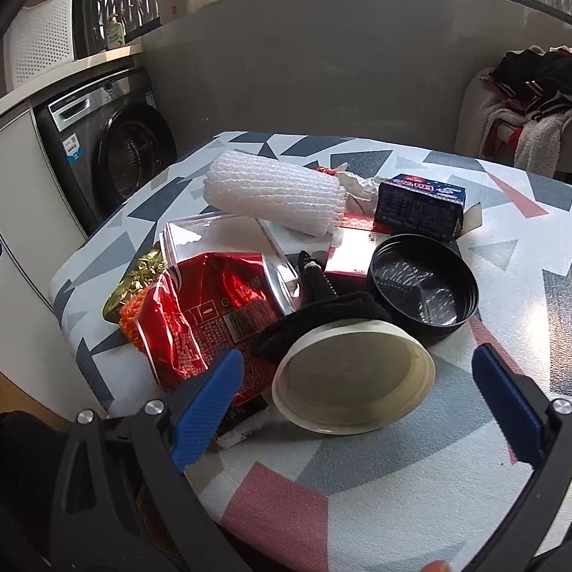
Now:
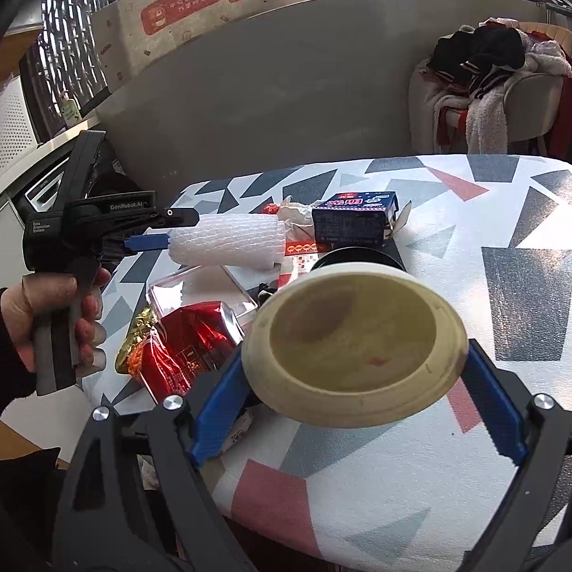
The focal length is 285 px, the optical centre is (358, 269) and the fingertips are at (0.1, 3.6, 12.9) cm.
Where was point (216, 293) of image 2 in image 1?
[248, 249]
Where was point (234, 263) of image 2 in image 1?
[276, 220]
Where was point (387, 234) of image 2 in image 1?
[456, 230]
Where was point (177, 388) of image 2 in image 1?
[183, 350]
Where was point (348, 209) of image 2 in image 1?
[422, 193]
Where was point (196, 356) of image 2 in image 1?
[215, 315]
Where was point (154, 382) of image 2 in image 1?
[153, 337]
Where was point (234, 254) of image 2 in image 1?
[282, 209]
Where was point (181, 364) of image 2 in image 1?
[193, 322]
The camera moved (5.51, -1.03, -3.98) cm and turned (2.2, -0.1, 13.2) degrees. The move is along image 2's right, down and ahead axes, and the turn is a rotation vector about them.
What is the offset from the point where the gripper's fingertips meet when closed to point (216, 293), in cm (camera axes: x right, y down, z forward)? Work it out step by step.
In image 1: (248, 249)
Lens distortion: too large to triangulate
Depth: about 28.1 cm
Right of the camera: about -15.3 cm
Down from the camera: about 2.6 cm
From the fingertips = (right, down, depth) - fingertips = (-15.3, 2.6, 28.1) - (0.1, 3.6, 12.9) = (-15.4, -1.0, 15.2) cm
Between the fingers? no
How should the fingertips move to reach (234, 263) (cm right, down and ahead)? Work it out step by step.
In image 1: (276, 220)
Lens distortion: too large to triangulate
Depth: about 28.0 cm
Right of the camera: about -13.0 cm
Down from the camera: about -0.6 cm
From the fingertips = (right, down, depth) - fingertips = (-13.0, -0.6, 28.0) - (0.1, 3.6, 12.9) = (-13.1, -4.2, 15.1) cm
Between the fingers? no
